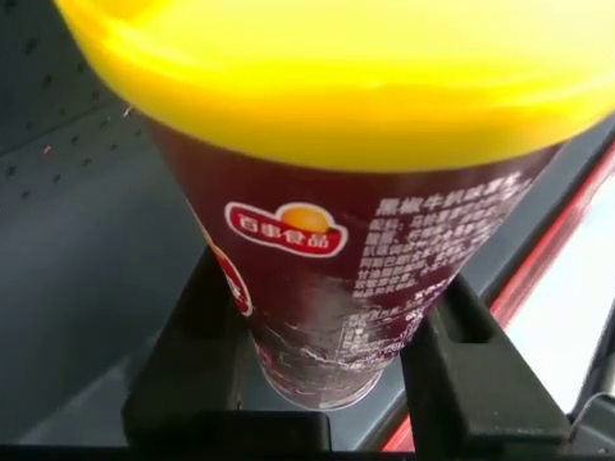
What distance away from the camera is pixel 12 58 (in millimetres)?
238

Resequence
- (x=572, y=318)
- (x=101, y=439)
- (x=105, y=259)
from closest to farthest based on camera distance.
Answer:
(x=101, y=439)
(x=105, y=259)
(x=572, y=318)

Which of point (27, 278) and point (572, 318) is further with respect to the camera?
point (572, 318)

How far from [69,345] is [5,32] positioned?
0.187m

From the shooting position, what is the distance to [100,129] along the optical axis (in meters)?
0.311

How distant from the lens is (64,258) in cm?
28.6

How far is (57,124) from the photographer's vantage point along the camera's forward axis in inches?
11.12

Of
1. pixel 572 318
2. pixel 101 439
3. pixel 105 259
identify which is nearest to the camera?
pixel 101 439

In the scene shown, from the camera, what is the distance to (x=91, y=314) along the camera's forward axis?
266 millimetres

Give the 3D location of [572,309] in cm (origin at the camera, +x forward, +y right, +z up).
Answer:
(46.2, 28.4, -8.5)

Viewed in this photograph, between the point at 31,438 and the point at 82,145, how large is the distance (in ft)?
0.657

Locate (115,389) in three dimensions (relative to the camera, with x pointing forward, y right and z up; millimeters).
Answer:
(240, -113, -95)

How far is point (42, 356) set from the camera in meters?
0.245

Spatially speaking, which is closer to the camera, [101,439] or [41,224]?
[101,439]

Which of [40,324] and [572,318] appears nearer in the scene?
[40,324]

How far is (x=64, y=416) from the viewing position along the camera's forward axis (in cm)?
22.7

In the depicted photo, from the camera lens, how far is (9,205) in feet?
0.938

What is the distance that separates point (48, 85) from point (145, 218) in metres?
0.110

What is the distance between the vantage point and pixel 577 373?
44.2 centimetres

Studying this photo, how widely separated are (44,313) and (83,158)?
0.397ft

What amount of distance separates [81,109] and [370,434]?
0.286 meters

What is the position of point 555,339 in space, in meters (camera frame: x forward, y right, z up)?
(0.444, 0.256, -0.114)
